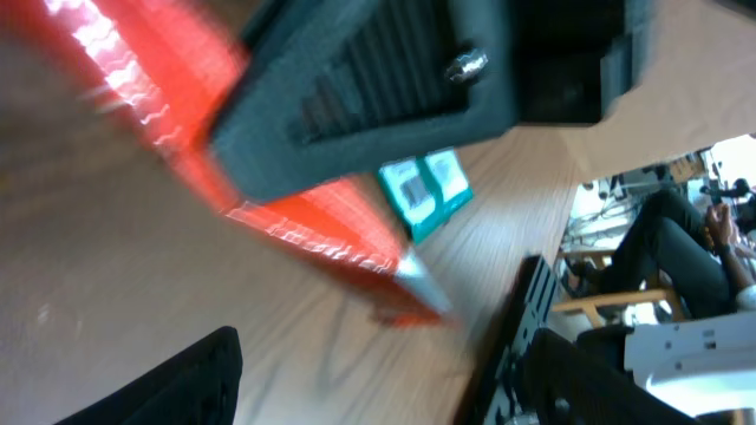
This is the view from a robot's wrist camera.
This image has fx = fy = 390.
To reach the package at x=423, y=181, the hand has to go right.
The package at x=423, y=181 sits 46 cm from the camera.
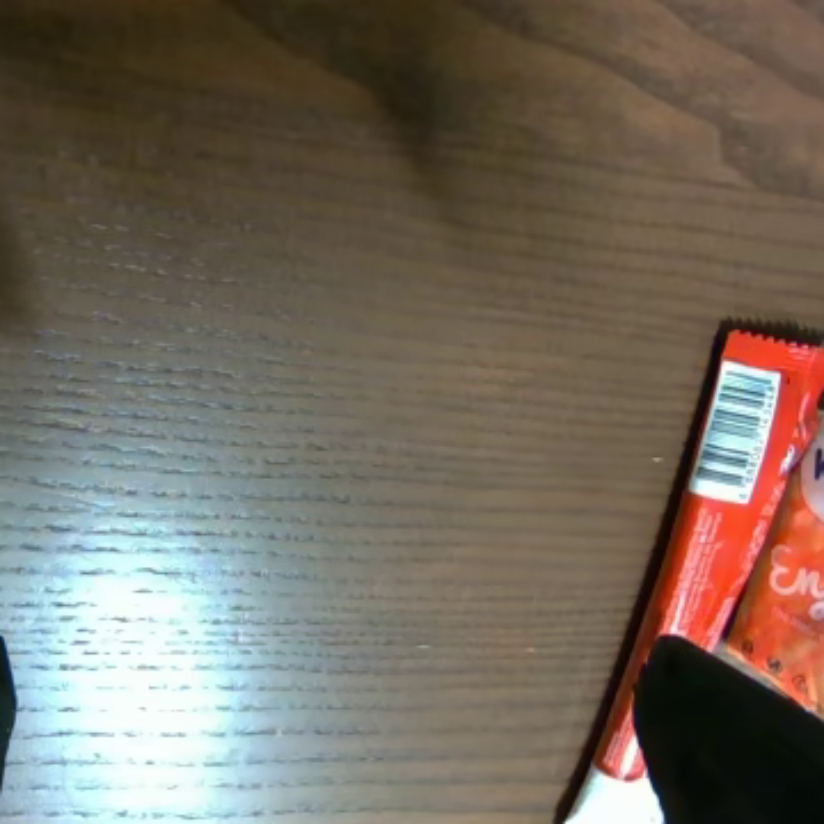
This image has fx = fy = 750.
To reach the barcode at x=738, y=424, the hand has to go right.
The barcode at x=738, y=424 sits 18 cm from the camera.
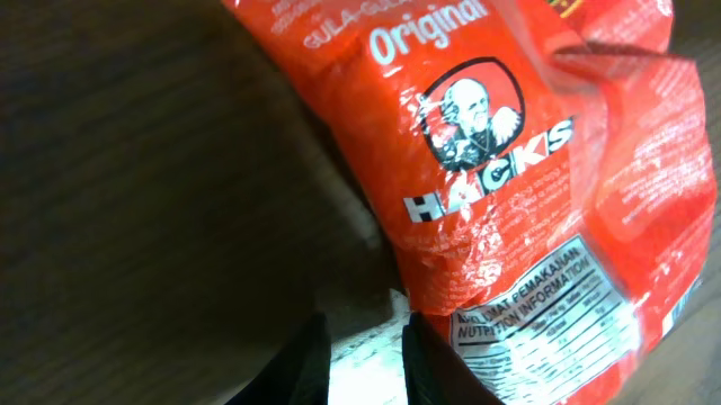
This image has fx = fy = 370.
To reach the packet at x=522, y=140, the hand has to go right.
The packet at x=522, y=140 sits 7 cm from the camera.
